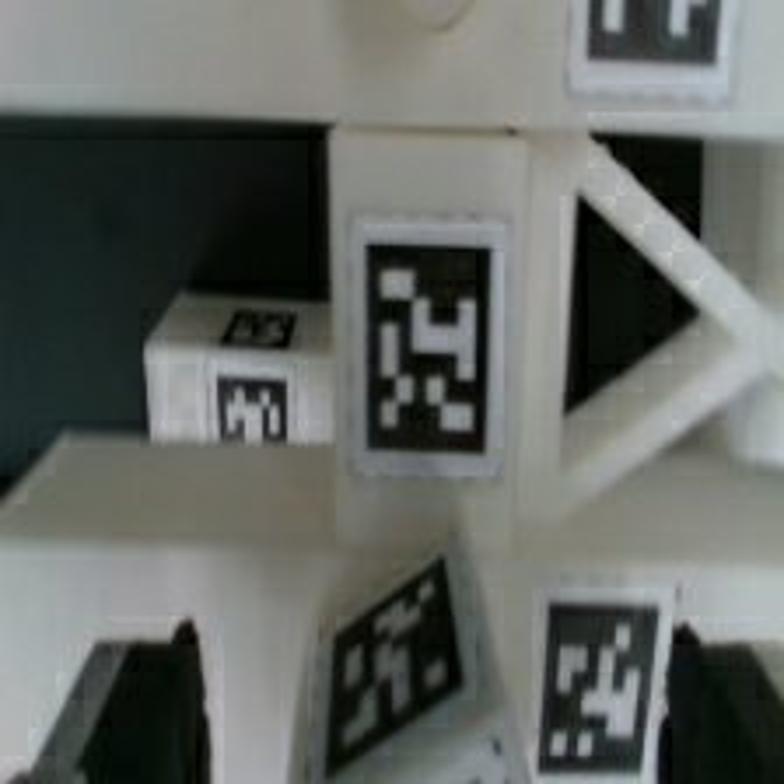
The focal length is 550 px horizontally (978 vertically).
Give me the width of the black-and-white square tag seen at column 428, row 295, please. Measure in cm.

2.4

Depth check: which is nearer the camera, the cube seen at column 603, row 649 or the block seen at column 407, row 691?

block

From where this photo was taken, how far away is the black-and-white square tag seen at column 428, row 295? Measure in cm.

8.9

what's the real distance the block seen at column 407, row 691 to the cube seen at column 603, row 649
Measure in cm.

4.3

